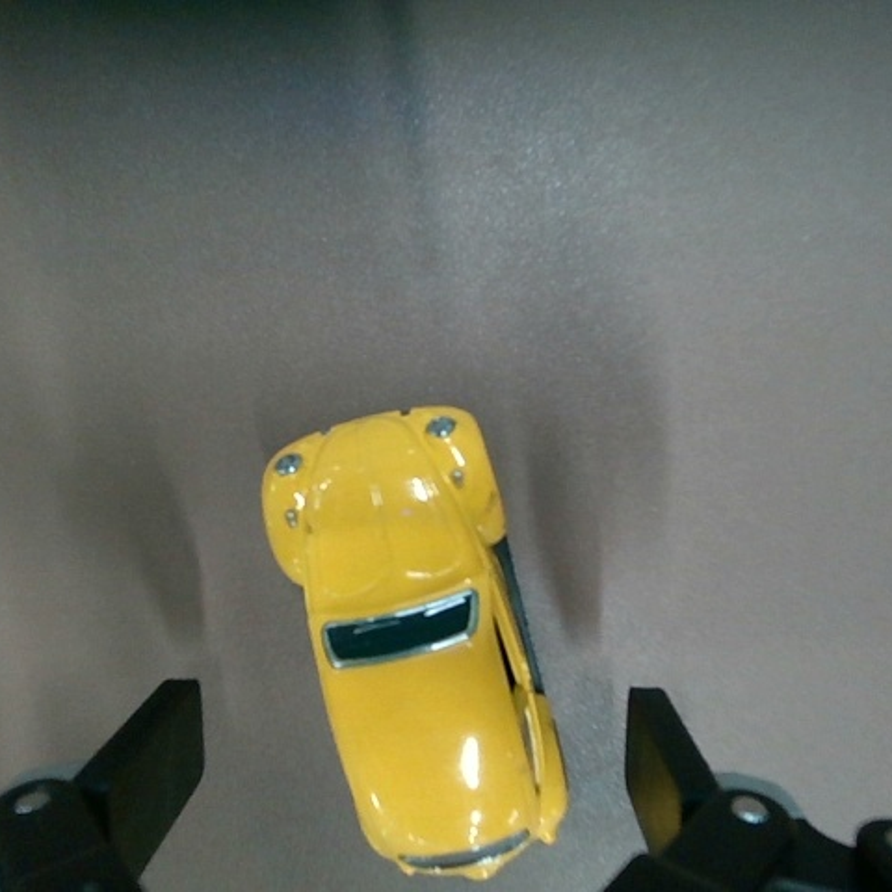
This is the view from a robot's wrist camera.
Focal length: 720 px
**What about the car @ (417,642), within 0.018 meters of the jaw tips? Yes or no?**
No.

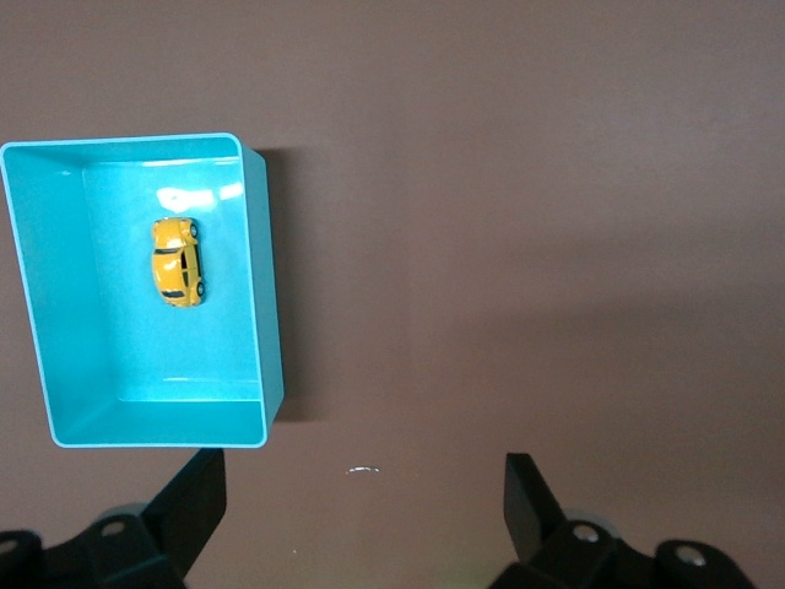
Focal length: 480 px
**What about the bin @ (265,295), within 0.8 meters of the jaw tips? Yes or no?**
Yes.

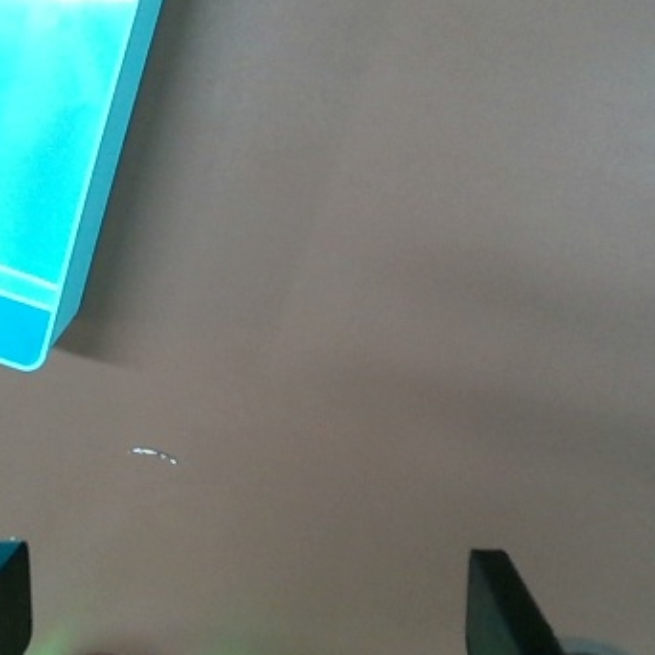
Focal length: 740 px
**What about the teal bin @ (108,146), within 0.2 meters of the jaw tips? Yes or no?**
No.

